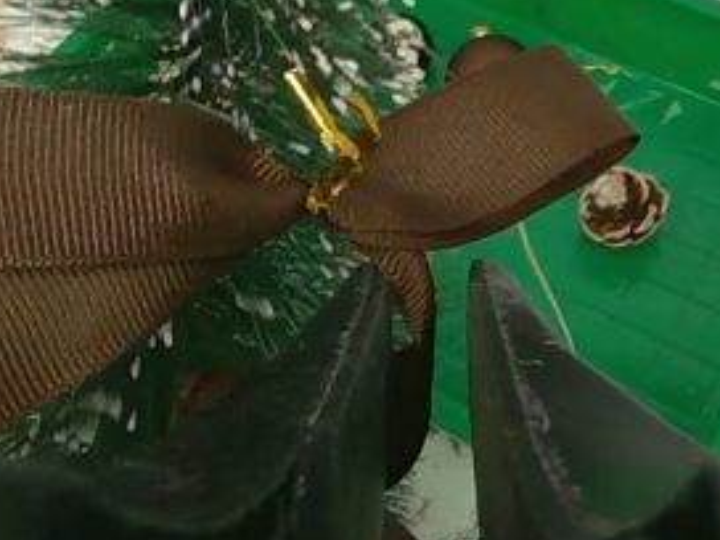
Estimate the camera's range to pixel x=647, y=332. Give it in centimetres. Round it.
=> Pixel x=647, y=332 sits about 47 centimetres away.
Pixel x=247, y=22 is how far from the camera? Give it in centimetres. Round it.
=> Roughly 14 centimetres.
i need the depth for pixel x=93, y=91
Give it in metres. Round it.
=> Its depth is about 0.14 metres.
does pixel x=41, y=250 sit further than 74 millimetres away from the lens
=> yes
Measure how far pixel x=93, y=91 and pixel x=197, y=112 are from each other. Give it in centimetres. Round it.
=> About 2 centimetres.
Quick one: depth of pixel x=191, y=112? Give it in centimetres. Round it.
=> Somewhere near 14 centimetres.
